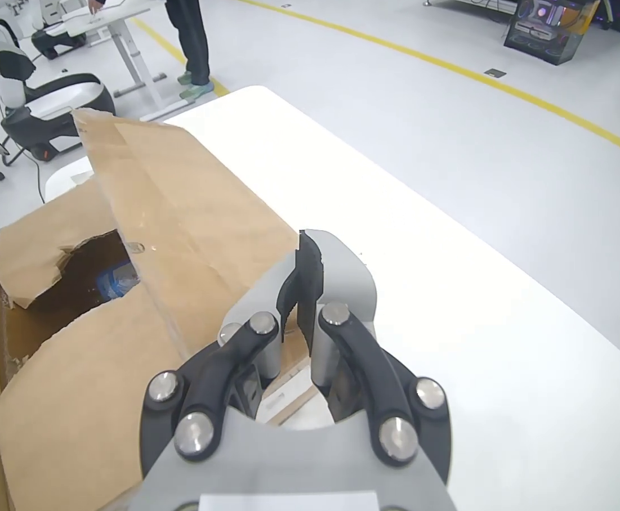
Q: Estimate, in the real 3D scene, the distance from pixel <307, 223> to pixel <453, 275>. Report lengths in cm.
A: 22.3 cm
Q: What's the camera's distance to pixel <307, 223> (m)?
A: 0.433 m
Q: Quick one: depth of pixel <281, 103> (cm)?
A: 64.9 cm
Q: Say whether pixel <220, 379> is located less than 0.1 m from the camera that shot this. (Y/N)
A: Y
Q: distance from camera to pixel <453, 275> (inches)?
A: 14.1 in
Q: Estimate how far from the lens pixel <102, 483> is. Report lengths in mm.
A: 132 mm
